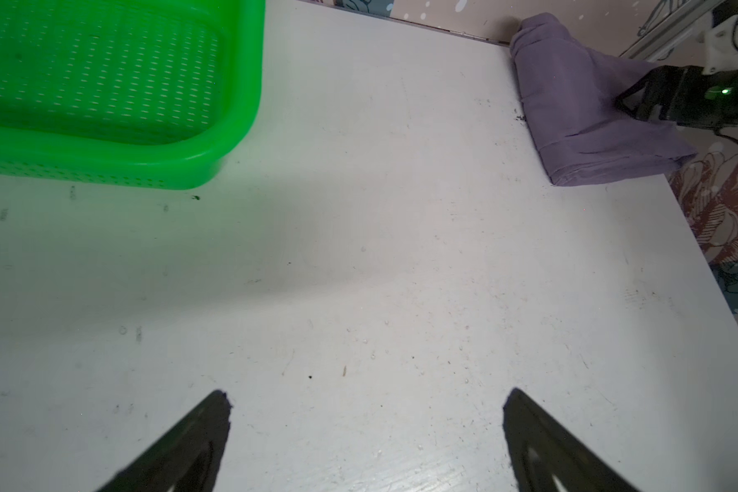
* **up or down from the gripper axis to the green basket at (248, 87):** Up
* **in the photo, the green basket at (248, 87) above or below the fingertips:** Above
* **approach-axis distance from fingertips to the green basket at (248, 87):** 14.4 centimeters
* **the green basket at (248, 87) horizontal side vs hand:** Left
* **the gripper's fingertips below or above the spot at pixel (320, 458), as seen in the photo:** Above
